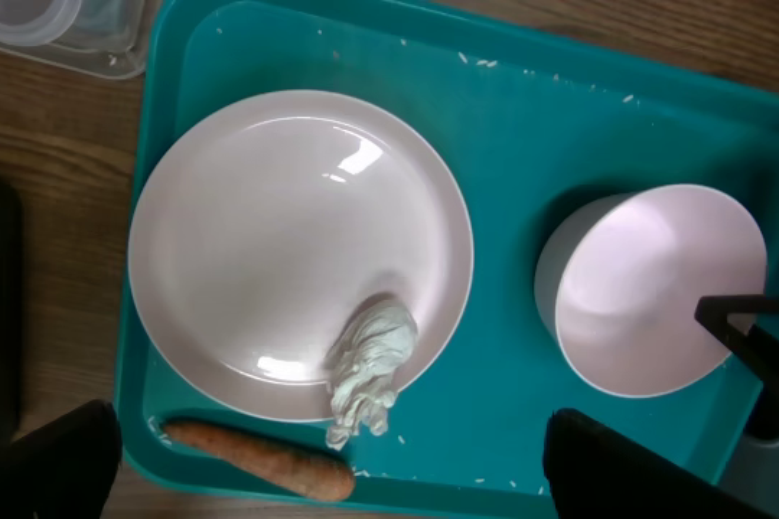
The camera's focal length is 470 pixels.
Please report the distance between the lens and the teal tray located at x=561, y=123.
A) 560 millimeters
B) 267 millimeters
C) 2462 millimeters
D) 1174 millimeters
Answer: B)
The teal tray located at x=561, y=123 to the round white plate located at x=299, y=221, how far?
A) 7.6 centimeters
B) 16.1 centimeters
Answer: B)
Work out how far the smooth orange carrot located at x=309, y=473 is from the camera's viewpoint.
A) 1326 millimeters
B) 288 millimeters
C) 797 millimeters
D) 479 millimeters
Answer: B)
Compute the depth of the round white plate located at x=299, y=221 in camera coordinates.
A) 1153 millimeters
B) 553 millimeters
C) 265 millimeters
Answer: C)
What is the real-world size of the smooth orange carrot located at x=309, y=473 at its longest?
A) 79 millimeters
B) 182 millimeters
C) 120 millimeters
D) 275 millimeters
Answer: C)
